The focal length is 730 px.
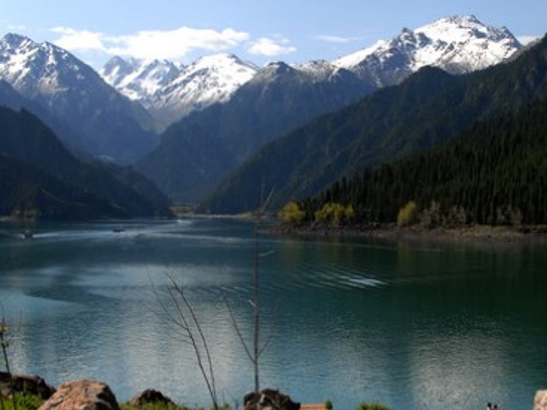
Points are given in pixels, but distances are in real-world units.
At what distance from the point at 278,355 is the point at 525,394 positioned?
19.4 m

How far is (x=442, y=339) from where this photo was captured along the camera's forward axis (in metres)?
61.0

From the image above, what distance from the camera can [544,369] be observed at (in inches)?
2005

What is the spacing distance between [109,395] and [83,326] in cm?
4900

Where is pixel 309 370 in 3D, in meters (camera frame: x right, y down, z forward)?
(2.65, 11.65, 51.73)

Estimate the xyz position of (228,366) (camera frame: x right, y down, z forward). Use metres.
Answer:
(-3.14, 11.60, 53.40)

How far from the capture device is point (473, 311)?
74348mm

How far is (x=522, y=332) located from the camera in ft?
210

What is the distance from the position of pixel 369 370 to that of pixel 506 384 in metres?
9.57

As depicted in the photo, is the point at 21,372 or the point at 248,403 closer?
the point at 248,403

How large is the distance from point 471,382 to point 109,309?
42.2m

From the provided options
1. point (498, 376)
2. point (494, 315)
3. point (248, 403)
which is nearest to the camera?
point (248, 403)

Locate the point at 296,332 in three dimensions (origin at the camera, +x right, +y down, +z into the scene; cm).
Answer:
(218, 1139, 6587)

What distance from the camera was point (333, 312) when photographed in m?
75.2

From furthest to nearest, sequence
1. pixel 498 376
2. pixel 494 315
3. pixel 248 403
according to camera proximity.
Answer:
pixel 494 315
pixel 498 376
pixel 248 403

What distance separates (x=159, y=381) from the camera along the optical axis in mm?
48917

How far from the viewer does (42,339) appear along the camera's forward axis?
61.9 metres

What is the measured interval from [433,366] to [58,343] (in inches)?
1165

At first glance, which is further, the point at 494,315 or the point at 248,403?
the point at 494,315

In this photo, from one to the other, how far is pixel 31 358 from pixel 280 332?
21.1m

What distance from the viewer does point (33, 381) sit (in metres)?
27.7

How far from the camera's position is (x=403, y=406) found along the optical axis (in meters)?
42.6
